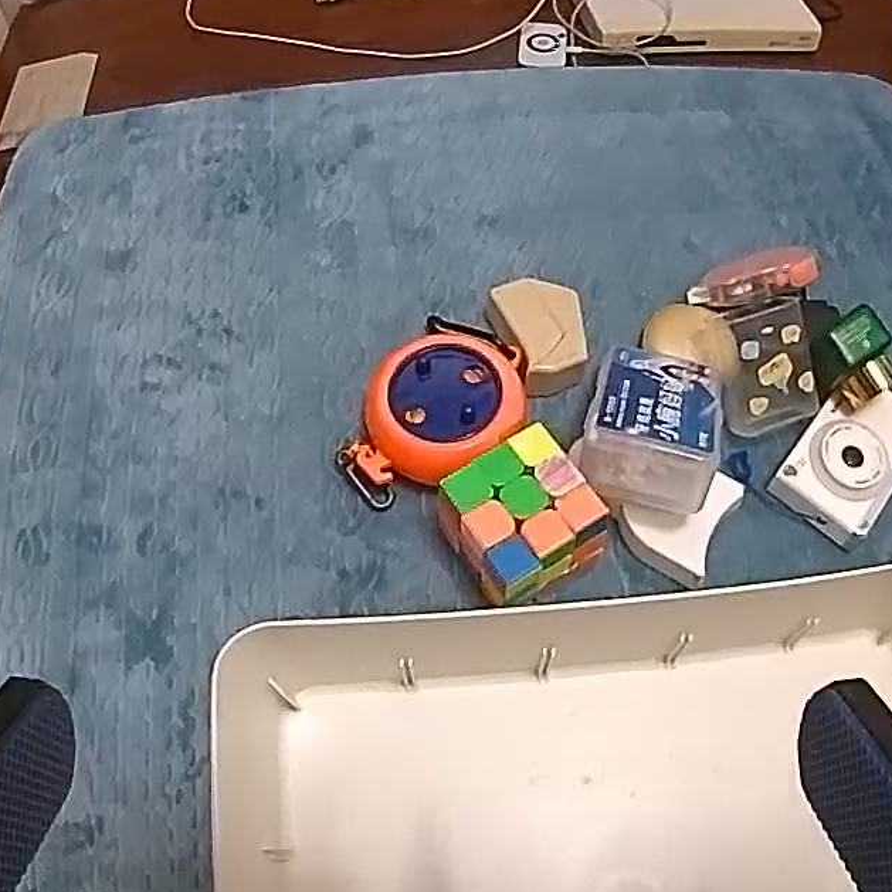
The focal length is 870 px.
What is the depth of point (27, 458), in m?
0.435
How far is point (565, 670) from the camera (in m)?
0.371
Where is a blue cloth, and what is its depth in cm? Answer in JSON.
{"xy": [172, 287], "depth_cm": 48.3}
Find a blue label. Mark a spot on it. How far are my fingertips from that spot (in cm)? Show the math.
Where the fingertips would meet: at (428, 667), depth ≈ 13.1 cm
Blue label: at (650, 431), depth ≈ 36.1 cm
Ahead = object depth - fingertip depth = 36.1 - 13.1 = 23.0 cm
Right of the fingertips ≈ 9.3 cm
Down from the fingertips ≈ -3.8 cm
Total distance = √(ahead² + right² + down²) = √(23.0² + 9.3² + (-3.8)²) = 25.1 cm
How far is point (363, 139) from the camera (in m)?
0.533
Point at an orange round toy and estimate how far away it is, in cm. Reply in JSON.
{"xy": [444, 410], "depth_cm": 40.4}
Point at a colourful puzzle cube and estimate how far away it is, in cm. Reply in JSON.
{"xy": [522, 521], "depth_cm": 35.6}
